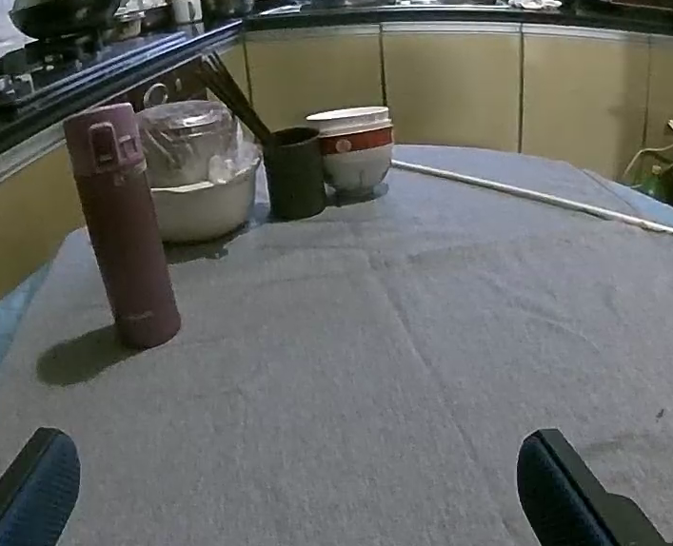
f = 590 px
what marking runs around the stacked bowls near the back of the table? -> a reddish band
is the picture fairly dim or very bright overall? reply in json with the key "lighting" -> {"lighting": "fairly dim"}
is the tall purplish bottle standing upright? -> yes, it's upright
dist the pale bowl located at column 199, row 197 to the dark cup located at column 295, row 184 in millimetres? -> 134 millimeters
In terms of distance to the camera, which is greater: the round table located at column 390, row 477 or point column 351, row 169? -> point column 351, row 169
